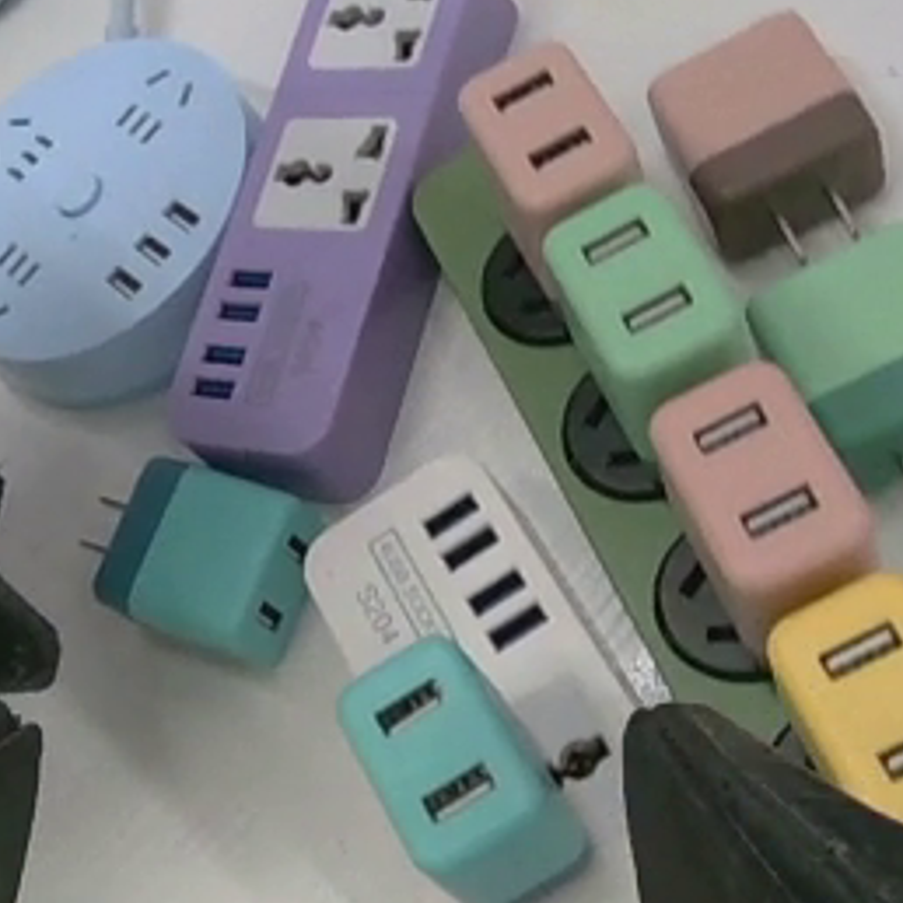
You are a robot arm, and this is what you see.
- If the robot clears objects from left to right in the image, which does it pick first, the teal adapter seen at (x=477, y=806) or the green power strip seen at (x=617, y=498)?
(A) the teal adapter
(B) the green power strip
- (A) the teal adapter
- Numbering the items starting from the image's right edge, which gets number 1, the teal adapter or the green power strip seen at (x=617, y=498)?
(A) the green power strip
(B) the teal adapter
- (A) the green power strip
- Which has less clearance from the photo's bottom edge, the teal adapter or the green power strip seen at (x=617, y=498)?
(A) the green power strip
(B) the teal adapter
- (B) the teal adapter
